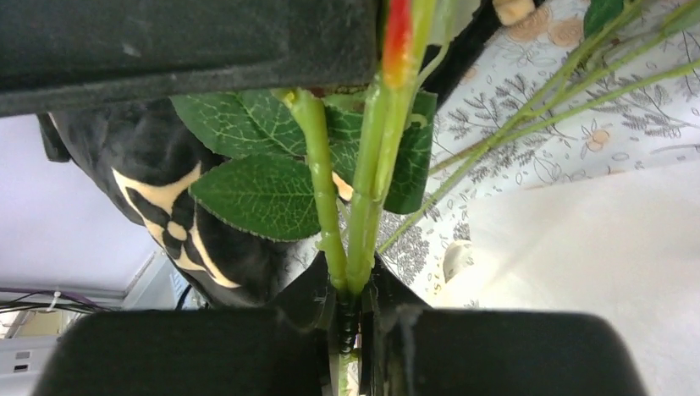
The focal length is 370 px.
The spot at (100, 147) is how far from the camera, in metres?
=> 0.363 m
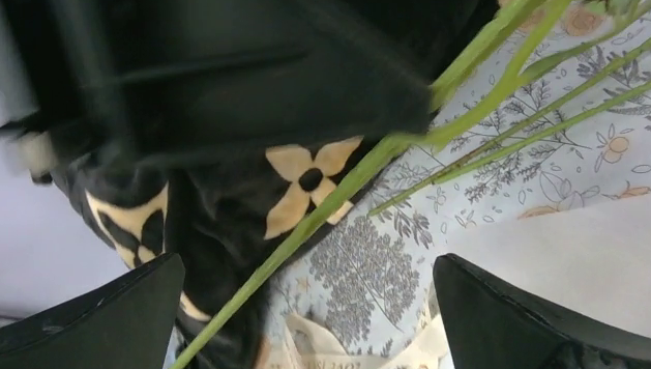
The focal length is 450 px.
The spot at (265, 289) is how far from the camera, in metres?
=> 0.484 m
